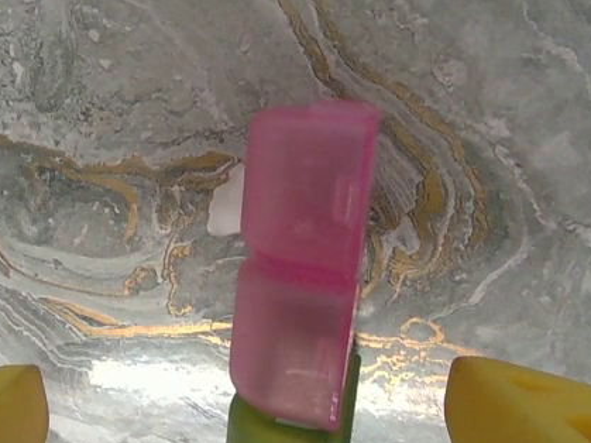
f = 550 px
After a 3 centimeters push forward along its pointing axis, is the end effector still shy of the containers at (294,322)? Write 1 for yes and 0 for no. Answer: 0
